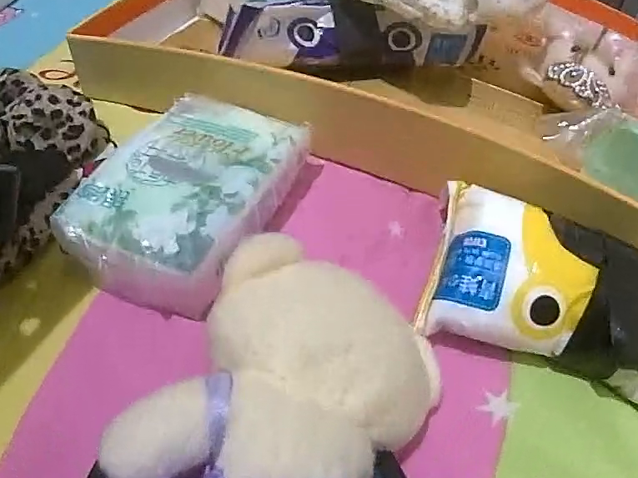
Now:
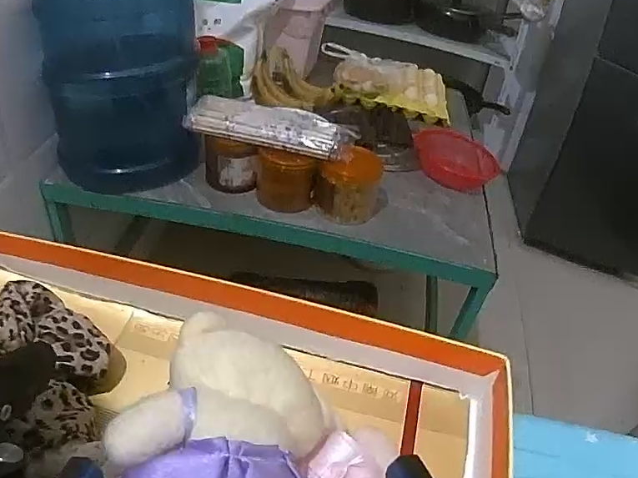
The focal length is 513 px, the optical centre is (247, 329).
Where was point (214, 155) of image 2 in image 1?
hidden
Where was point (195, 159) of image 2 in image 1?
hidden
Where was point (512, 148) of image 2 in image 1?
out of view
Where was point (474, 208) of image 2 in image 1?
hidden
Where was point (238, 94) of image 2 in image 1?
out of view
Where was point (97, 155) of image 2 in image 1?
out of view
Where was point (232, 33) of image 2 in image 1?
out of view
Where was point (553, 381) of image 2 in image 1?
out of view
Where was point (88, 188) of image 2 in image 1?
hidden
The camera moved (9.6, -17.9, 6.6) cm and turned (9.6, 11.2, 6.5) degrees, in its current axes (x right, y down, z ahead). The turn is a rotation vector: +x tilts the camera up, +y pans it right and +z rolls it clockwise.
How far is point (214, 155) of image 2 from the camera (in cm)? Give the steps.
In image 1: hidden, so can't triangulate
Estimated depth ~ 79.4 cm
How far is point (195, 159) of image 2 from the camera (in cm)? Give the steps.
In image 1: hidden, so can't triangulate
Estimated depth ~ 85.0 cm
